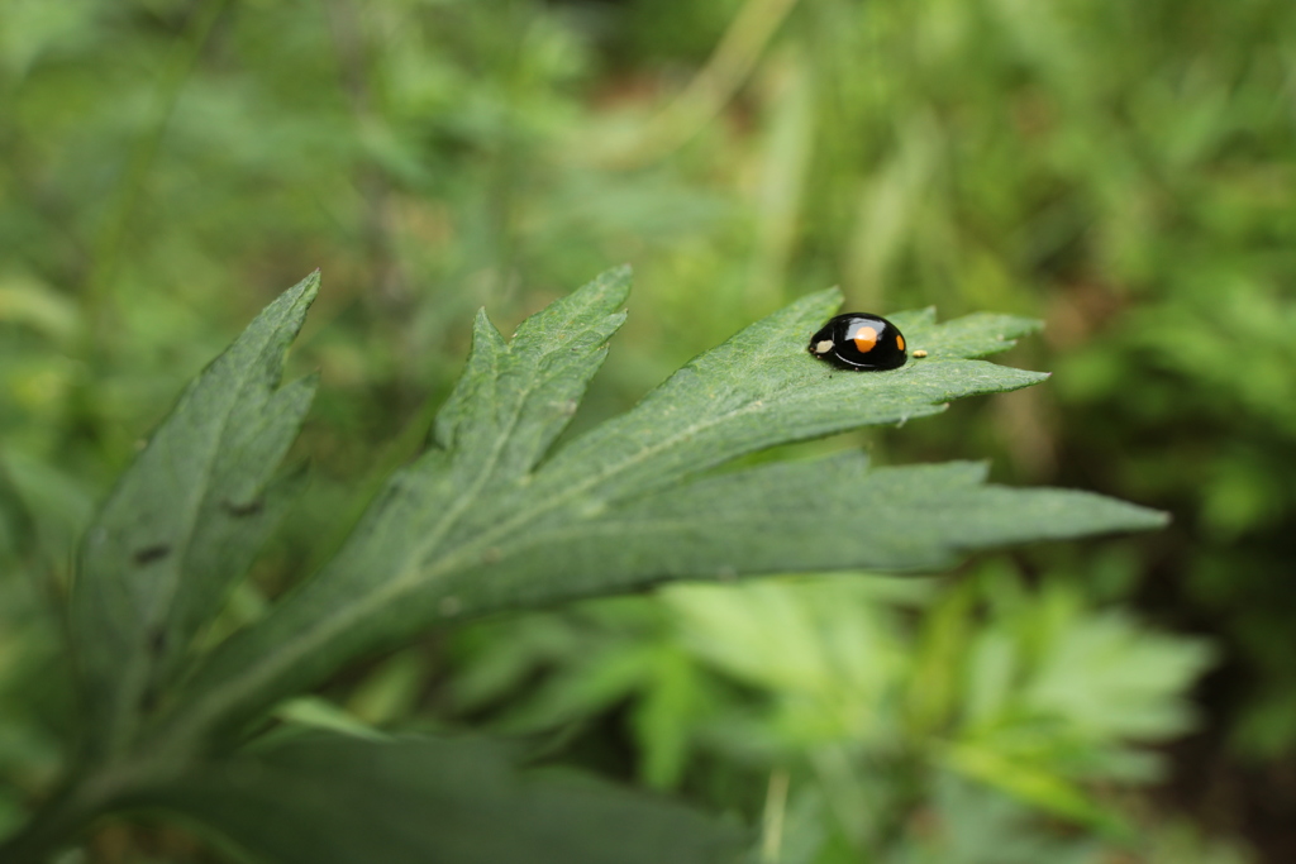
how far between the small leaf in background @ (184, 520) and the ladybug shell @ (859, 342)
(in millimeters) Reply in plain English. Approximately 42 mm.
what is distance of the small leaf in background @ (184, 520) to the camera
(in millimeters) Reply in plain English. It's roughly 63 mm from the lens.
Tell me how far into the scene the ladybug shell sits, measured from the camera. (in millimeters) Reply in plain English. About 70 mm from the camera.
